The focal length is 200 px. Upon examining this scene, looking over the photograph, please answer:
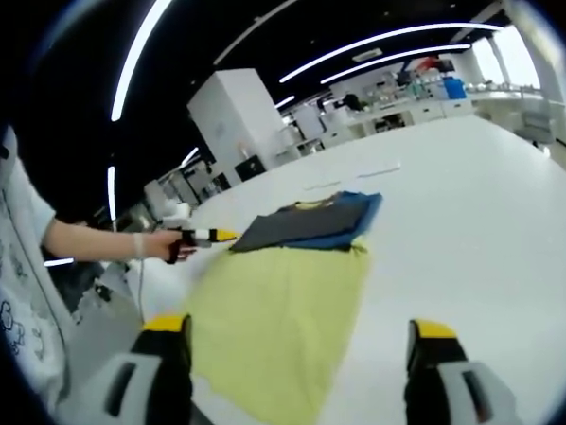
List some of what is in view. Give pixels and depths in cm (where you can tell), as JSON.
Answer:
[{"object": "garment", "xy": [288, 300], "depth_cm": 24.3}, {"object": "white table", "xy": [477, 200]}]

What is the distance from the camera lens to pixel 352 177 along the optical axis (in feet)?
1.67

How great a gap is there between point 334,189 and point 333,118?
2112 millimetres

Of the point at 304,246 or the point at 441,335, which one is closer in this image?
the point at 441,335

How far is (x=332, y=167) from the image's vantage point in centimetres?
69.3

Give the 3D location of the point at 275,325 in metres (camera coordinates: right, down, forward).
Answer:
(-0.011, 0.139, 0.217)

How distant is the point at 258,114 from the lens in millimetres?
2921

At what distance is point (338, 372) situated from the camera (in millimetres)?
130

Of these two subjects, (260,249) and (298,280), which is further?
(260,249)

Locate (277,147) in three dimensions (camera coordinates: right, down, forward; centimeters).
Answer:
(-9.3, -105.8, 309.6)

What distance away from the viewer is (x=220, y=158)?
333.0cm

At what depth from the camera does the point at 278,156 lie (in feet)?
10.04

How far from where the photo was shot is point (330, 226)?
1.090 feet

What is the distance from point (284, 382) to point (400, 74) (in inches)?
258.70

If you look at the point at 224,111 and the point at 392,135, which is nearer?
the point at 392,135

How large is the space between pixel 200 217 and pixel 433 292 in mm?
1293

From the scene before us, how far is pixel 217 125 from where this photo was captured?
2.96 metres

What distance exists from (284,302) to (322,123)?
2.51 meters
